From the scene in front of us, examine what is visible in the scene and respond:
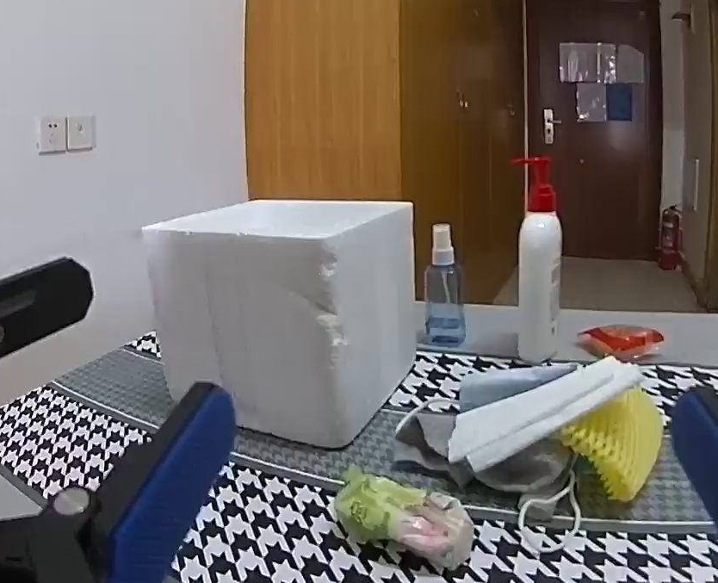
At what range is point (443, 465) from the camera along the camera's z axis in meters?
0.336

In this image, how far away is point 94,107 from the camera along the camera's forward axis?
3.923 feet

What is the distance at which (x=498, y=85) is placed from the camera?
2.812m

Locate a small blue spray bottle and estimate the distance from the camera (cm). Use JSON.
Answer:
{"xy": [445, 292], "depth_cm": 55.2}

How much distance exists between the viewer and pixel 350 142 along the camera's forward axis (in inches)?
63.99

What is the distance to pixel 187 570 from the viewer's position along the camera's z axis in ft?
0.863

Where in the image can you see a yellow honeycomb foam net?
[615,438]

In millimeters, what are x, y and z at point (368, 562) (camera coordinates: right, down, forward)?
(-1, 153, 270)

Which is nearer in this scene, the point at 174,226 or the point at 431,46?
the point at 174,226

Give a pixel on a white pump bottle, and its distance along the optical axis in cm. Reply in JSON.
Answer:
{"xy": [540, 279], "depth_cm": 47.2}

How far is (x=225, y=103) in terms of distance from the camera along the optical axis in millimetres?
1662

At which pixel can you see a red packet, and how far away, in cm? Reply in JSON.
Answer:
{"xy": [622, 339], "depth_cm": 47.3}

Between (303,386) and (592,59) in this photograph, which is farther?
(592,59)

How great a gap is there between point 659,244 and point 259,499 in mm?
3804

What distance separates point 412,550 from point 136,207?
53.38 inches

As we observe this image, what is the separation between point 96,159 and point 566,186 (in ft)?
11.031

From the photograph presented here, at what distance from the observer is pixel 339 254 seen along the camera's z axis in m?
0.350

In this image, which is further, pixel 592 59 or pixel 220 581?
pixel 592 59

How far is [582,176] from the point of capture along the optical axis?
3.618 meters

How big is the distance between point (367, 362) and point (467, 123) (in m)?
2.033

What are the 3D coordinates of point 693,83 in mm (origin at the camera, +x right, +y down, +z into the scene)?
(2155, -1338, 2740)
